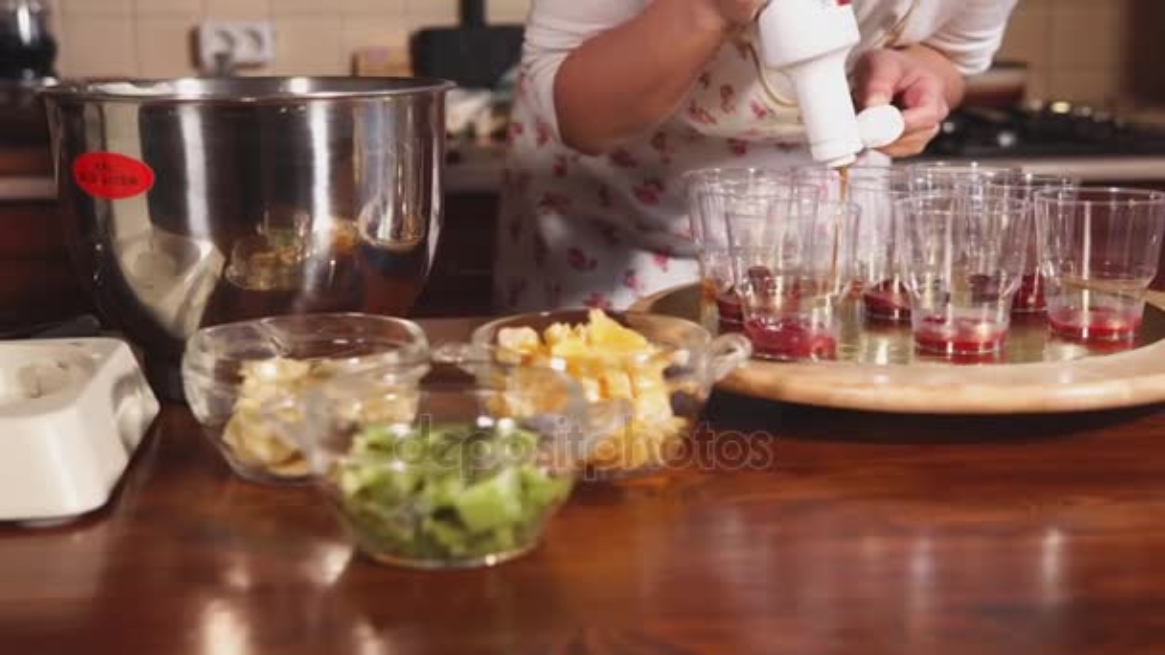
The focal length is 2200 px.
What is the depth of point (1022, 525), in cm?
101.6
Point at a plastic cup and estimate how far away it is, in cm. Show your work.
Position in the image: (960, 269)
Opposite edges: (957, 357), (964, 196)
Span in the image = √((964 - 957)² + (357 - 196)²) = 161 px
True span ≈ 8.9 cm
Distance = focal length × true span / span in the image = 2200 × 8.9 / 161 = 121.6 cm
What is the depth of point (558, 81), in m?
1.449
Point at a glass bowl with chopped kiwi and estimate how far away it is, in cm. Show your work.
Position in the image: (443, 460)
Opposite edges: (309, 460), (577, 460)
Span in the image = 577 - 309 = 268 px
True span ≈ 11.8 cm
Distance = focal length × true span / span in the image = 2200 × 11.8 / 268 = 96.9 cm
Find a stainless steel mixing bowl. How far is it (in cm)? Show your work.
Position in the image: (246, 200)
Opposite edges: (66, 211), (441, 184)
Span in the image = √((441 - 66)² + (211 - 184)²) = 376 px
True span ≈ 20.2 cm
Distance = focal length × true span / span in the image = 2200 × 20.2 / 376 = 118.2 cm
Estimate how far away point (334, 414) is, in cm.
96.8
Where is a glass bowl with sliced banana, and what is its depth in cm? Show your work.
Position in the image: (288, 372)
Opposite edges: (194, 412), (422, 330)
Span in the image = √((422 - 194)² + (412 - 330)²) = 242 px
True span ≈ 11.8 cm
Distance = focal length × true span / span in the image = 2200 × 11.8 / 242 = 107.3 cm
